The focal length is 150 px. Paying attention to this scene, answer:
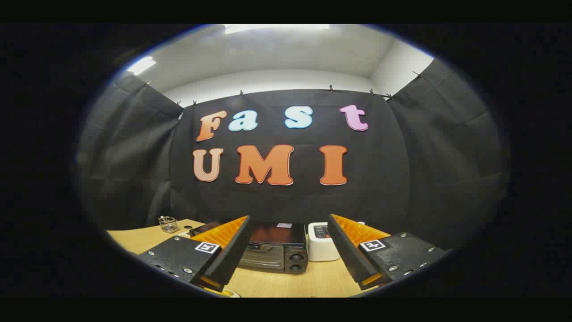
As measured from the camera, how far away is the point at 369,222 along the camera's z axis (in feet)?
2.55

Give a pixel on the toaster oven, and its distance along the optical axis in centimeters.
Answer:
[273,252], 32.1 centimeters

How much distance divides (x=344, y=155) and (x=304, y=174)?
29.2 centimetres

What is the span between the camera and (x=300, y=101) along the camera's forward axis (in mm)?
962

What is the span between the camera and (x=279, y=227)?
1.589 ft

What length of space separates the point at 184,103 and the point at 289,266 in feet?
7.87

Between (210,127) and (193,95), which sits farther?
(193,95)

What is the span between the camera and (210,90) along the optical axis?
157.2 centimetres

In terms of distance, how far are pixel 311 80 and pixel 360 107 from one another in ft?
3.70

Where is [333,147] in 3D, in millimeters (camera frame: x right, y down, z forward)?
(276, -142, 886)

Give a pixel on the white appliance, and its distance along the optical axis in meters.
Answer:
(322,243), 0.378 meters

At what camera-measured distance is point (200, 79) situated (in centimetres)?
163.2

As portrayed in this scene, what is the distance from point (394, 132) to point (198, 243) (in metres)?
1.17

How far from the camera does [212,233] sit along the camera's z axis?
0.09m

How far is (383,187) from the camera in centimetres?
79.5

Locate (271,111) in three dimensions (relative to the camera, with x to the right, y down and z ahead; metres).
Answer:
(-0.131, -0.456, 0.966)

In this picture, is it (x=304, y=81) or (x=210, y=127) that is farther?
(x=304, y=81)

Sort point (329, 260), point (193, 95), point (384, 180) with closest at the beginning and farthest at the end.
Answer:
point (329, 260) < point (384, 180) < point (193, 95)

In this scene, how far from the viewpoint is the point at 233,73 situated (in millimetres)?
1660
